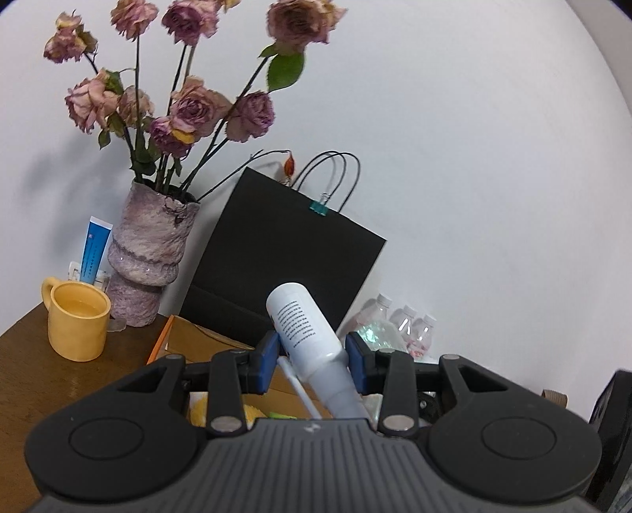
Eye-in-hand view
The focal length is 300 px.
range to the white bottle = 15 centimeters
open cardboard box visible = 1
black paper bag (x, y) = [277, 253]
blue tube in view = 1
